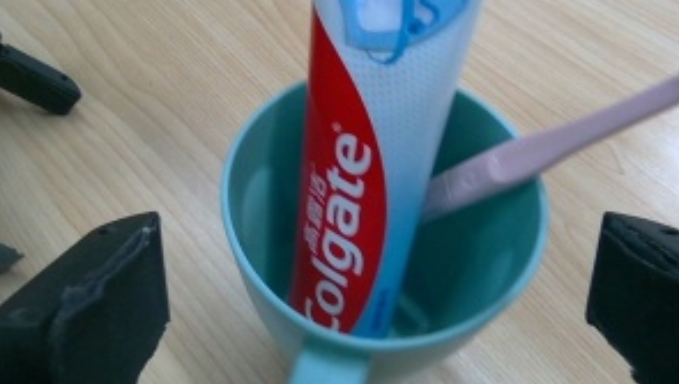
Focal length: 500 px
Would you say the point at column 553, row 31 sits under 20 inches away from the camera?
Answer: yes
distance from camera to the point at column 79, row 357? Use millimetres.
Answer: I'd estimate 64 millimetres.
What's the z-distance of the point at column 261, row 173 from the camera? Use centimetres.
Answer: Around 15.9 centimetres.
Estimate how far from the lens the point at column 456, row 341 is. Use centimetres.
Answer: Looks like 11.8 centimetres.
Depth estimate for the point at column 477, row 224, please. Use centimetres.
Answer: It's 16.4 centimetres away.
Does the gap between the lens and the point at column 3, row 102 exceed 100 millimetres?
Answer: yes
